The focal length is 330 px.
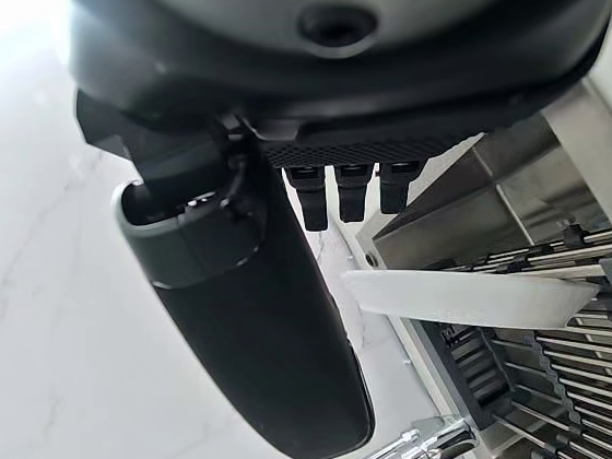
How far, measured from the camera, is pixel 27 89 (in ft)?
2.01

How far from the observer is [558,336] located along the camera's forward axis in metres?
0.29

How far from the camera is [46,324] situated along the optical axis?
20.71 inches

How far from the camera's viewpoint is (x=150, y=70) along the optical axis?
0.149 feet

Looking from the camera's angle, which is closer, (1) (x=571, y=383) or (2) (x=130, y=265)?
(1) (x=571, y=383)

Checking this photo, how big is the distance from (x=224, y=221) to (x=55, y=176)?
677 millimetres

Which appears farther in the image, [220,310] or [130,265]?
[130,265]

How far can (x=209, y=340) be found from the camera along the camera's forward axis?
0.06 m

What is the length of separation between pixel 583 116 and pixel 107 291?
615 millimetres

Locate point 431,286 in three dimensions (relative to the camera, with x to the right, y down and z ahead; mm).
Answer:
(80, 37, 207)

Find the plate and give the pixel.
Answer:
(466, 297)

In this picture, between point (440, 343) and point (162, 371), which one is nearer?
point (440, 343)

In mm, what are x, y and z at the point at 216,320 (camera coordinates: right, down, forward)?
(-17, 18, 63)

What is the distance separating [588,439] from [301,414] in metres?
0.36

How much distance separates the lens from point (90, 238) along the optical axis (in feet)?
1.83

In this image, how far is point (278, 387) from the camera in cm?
6.9

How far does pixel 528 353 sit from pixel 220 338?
1.285ft

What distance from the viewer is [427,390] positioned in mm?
514
